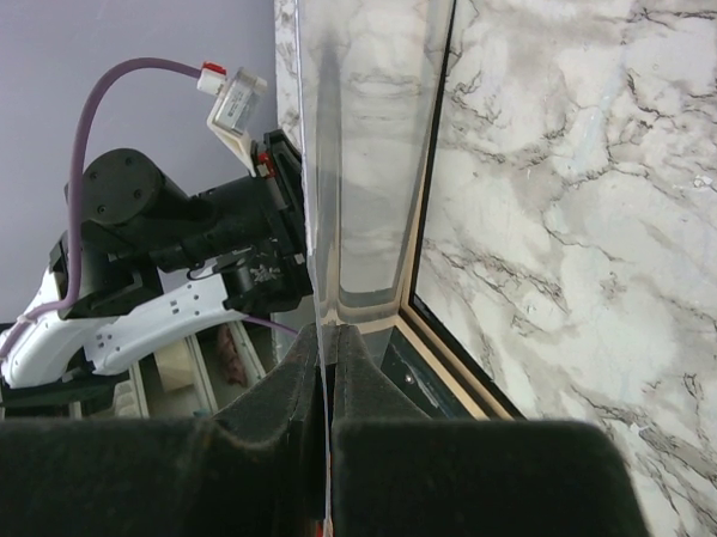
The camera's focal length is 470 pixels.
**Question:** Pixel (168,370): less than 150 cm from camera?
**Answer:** No.

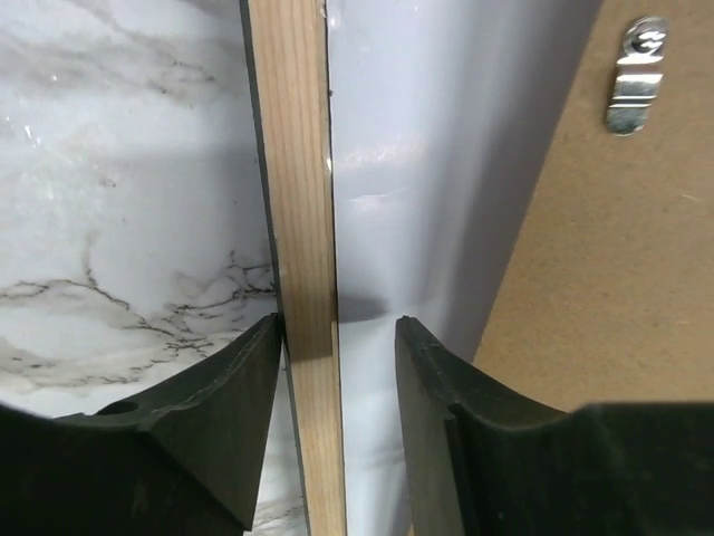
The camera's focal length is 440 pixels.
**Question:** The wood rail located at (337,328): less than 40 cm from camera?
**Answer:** Yes.

